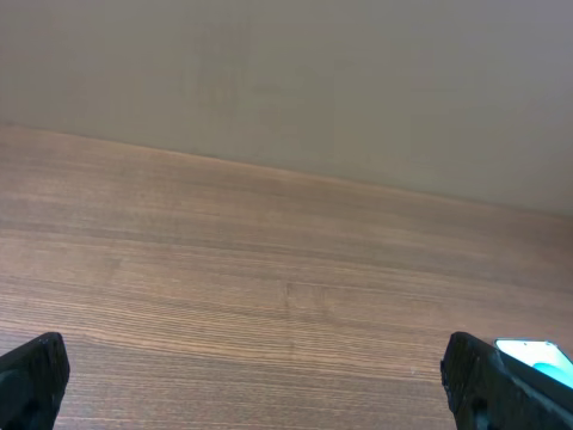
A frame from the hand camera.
What distance separates the spot at column 210, row 215 from the camera? Tell me briefly.
47.1 centimetres.

So how far away from us is the spot at column 289, row 220 in this picture? Tell me briefly.
50.2 centimetres from the camera.

By how much does the camera's distance to the spot at column 121, row 28 exceed its distance to the spot at column 216, row 410? Tell me briefly.
I'd say 25.3 centimetres.

Along the viewing direction, how far away is the spot at column 404, row 405? Tell me briefly.
It's 30.0 centimetres away.

Does the spot at column 69, row 92 sit beyond the 29 centimetres mark from the camera? (Y/N)
Y.

Camera distance of the spot at column 448, row 413? Tell me briefly.
The spot at column 448, row 413 sits about 30.3 centimetres away.

